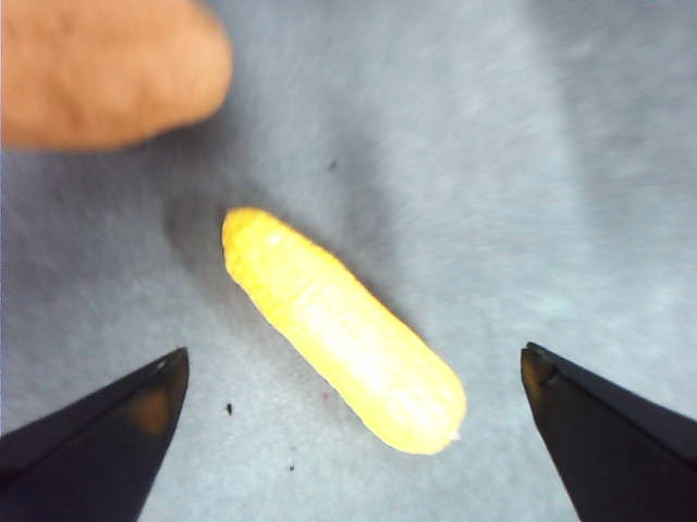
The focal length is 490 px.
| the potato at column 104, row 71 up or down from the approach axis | up |
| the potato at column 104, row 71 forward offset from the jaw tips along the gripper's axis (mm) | 61 |
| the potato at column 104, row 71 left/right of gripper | left |
